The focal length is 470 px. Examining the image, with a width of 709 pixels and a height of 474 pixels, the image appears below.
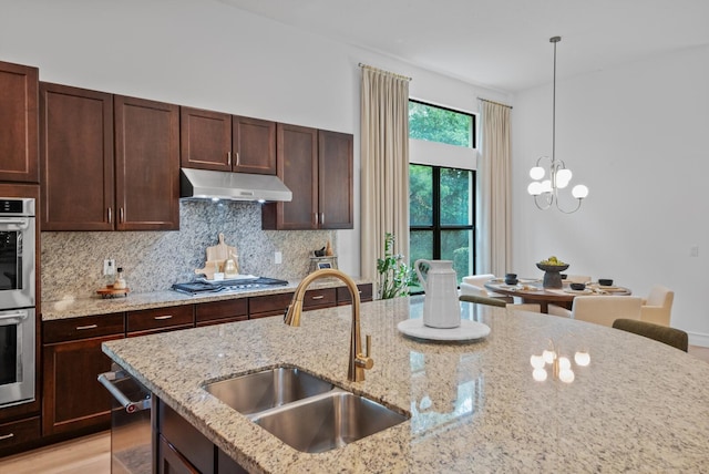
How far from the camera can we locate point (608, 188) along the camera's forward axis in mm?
6113

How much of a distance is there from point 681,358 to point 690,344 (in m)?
4.73

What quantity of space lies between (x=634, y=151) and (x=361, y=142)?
3505 mm

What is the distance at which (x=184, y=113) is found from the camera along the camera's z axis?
142 inches

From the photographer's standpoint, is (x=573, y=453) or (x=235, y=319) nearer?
(x=573, y=453)

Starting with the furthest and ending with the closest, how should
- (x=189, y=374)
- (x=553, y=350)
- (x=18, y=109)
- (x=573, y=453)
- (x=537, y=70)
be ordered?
(x=537, y=70) > (x=18, y=109) > (x=553, y=350) > (x=189, y=374) > (x=573, y=453)

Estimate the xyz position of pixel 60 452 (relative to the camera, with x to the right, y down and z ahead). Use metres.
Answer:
(-1.80, 1.32, 2.86)

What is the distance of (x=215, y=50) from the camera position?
415cm

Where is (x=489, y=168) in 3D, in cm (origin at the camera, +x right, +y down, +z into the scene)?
(192, -97, 667)

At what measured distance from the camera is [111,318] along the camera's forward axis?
120 inches

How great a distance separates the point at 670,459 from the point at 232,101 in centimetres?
411

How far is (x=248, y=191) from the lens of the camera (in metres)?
3.74

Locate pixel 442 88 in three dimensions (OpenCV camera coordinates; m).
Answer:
(1.16, -1.96, 6.14)

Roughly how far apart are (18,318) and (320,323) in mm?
1865

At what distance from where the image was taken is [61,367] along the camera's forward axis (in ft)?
9.47

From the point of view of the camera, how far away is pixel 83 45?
3.48 metres

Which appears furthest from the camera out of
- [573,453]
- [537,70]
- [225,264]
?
[537,70]

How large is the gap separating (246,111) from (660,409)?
3985 mm

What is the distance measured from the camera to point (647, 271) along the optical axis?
578cm

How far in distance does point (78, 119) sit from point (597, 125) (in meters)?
5.96

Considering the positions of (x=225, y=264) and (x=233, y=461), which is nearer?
(x=233, y=461)

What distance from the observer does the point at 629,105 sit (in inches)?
232

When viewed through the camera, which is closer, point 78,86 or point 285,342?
point 285,342
